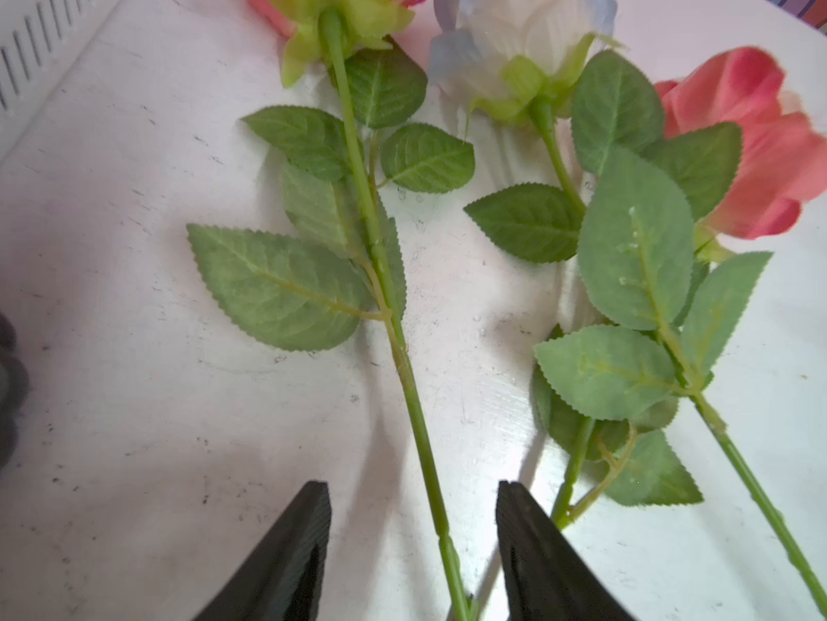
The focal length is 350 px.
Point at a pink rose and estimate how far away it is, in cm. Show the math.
Position in the image: (731, 89)
Opposite edges: (712, 58), (787, 230)
Size in the image = sqrt((787 - 712)**2 + (230 - 58)**2) = 188 px
True size ~ 7.3 cm
Depth = focal length * true size / size in the image = 350 * 7.3 / 188 = 13.6 cm
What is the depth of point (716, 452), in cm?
16.1
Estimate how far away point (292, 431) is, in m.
0.12
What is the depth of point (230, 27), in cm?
15.0
